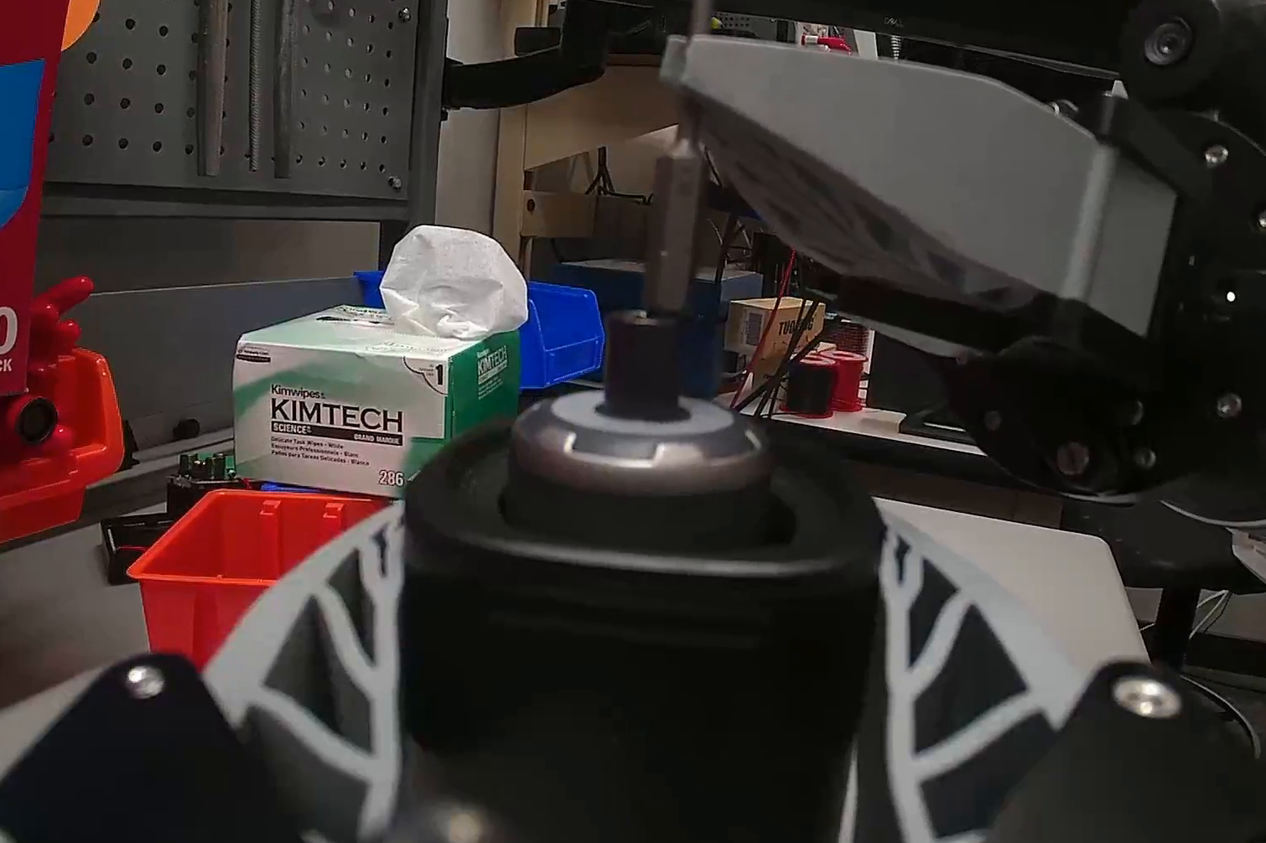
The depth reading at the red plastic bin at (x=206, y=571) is 14.5 in.
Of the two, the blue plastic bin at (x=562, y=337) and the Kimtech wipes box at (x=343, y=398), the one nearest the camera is the Kimtech wipes box.
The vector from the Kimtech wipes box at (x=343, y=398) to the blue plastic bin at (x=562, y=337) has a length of 10.9 in.
